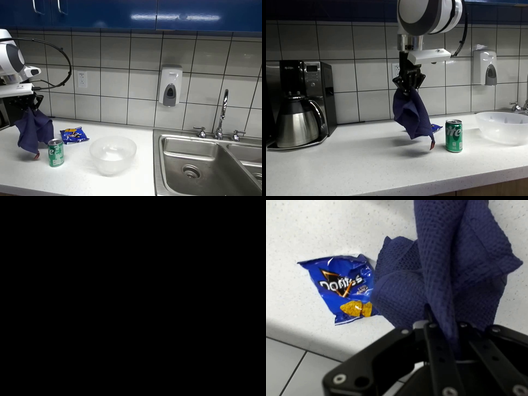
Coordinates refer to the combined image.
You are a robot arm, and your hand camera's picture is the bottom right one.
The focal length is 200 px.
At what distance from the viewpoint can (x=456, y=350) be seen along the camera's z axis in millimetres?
115

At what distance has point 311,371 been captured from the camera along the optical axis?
1.709ft

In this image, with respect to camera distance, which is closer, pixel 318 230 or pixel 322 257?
pixel 318 230

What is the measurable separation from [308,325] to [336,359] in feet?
0.442

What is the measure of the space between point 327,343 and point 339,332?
6.4 cm

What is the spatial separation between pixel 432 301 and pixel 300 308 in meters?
0.408

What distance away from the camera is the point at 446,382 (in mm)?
75

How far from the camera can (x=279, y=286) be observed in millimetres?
424

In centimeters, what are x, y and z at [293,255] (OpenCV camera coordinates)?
(-19.2, -7.8, 37.2)

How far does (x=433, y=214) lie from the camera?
5.55 inches

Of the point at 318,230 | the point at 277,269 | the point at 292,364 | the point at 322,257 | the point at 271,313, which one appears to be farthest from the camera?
the point at 292,364

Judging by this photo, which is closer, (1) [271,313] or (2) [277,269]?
(2) [277,269]

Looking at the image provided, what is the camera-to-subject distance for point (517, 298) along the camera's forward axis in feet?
1.180

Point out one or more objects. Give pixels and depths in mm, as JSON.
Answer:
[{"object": "blue chip bag", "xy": [341, 287], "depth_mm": 360}]

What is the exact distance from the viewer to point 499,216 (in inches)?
11.08

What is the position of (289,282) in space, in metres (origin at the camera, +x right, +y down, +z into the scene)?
(-0.222, -0.031, 0.414)

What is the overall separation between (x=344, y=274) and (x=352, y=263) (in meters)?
0.023

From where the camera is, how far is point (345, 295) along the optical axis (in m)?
0.370
